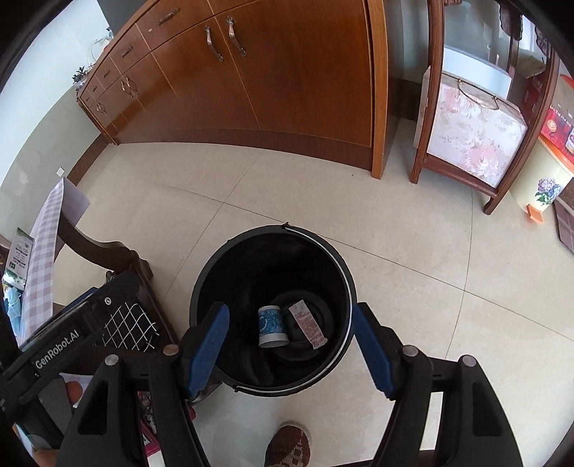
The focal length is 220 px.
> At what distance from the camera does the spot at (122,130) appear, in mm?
1188 millimeters
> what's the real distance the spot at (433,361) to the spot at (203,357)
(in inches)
3.7 inches
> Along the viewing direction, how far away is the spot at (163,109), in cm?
78.6 centimeters
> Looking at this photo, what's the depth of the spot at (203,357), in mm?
75 millimeters
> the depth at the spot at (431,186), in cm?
56.9 centimeters
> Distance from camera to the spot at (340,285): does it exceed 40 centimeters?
no
